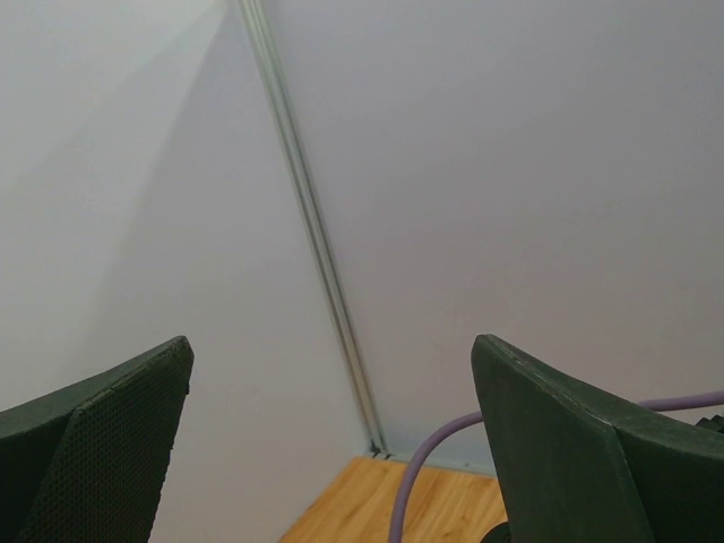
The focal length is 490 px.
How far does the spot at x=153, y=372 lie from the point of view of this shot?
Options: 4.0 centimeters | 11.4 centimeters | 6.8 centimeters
11.4 centimeters
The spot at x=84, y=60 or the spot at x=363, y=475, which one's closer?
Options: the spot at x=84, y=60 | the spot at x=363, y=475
the spot at x=84, y=60
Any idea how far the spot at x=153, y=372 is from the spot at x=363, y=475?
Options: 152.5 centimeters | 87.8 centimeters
87.8 centimeters
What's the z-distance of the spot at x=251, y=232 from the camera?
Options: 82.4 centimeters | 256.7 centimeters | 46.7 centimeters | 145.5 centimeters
82.4 centimeters
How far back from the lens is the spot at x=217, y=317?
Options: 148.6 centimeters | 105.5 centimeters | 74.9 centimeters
74.9 centimeters
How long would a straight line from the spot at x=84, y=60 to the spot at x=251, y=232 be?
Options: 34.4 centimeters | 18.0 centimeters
34.4 centimeters
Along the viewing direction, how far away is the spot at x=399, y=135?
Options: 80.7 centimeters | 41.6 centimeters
80.7 centimeters
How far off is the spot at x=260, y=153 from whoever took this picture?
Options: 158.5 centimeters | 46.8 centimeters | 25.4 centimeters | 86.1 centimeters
86.1 centimeters
